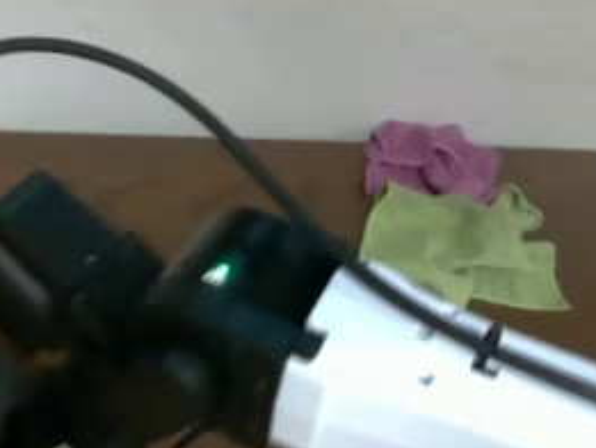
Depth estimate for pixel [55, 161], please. 718 millimetres
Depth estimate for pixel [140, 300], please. 265 millimetres
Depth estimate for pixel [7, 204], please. 289 millimetres
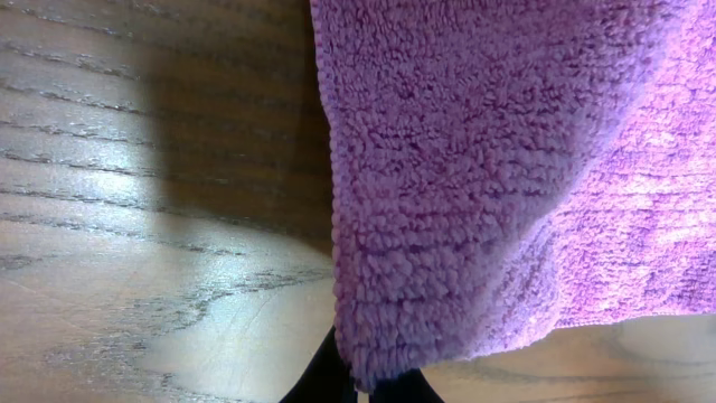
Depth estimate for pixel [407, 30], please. 80 millimetres
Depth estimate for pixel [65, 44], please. 69 millimetres
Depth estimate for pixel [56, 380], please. 99 millimetres
